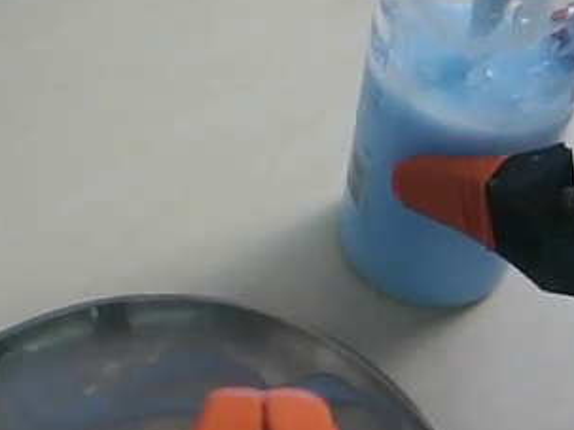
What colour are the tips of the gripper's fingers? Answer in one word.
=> Orange
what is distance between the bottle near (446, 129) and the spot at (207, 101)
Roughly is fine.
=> 211mm.
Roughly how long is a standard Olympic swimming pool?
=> A standard Olympic swimming pool is 50 metres long.
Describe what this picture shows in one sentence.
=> A clear container of blue liquid stands on a pale surface beside a round, shiny metal dish, with orange-tipped gripper fingers in view.
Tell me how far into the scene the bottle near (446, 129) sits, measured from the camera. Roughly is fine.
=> 339mm.
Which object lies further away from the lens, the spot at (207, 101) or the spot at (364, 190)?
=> The spot at (207, 101).
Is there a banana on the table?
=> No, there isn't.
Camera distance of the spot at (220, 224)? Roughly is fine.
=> 467mm.
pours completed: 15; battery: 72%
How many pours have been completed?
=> 15 pours
